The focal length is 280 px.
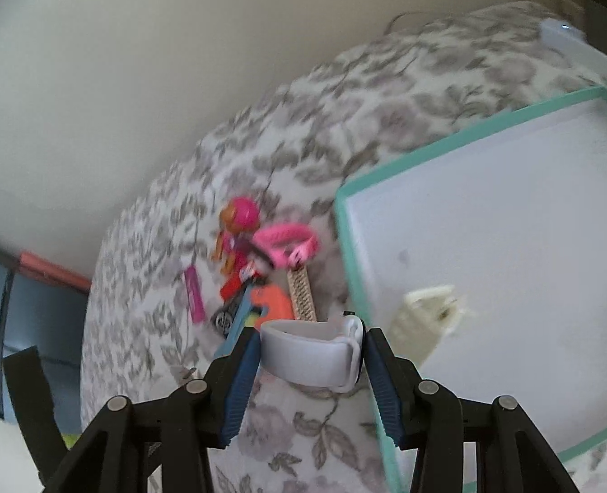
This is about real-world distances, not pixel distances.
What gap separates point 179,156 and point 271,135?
13.28 inches

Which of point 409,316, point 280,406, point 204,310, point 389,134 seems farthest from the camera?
point 204,310

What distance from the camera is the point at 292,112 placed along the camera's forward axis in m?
0.361

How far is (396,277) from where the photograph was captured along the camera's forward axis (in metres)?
0.197

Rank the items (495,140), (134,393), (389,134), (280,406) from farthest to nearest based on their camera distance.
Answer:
(134,393), (389,134), (280,406), (495,140)

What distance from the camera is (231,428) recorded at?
6.7 cm

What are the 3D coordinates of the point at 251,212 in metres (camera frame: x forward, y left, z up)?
(0.284, 0.054, 0.035)

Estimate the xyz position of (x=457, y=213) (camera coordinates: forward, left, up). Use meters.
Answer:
(0.185, -0.115, 0.026)

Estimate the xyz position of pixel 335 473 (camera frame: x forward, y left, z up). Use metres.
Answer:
(0.161, -0.024, -0.176)

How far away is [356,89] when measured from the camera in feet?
1.000

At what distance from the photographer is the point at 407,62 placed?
275 mm

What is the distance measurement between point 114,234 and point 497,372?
0.890m

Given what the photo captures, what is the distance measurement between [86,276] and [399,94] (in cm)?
179.2

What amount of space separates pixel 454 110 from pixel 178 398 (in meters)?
0.296

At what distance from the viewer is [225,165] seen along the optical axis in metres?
0.411

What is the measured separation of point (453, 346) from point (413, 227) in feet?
0.310

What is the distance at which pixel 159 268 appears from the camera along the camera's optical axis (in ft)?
1.390

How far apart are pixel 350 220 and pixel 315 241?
3.5cm

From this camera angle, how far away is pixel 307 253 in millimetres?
230

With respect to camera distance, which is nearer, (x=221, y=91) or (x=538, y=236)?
(x=538, y=236)

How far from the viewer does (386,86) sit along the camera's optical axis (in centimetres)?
27.9

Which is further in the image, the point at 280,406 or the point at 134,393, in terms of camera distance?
the point at 134,393

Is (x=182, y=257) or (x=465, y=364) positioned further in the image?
(x=182, y=257)
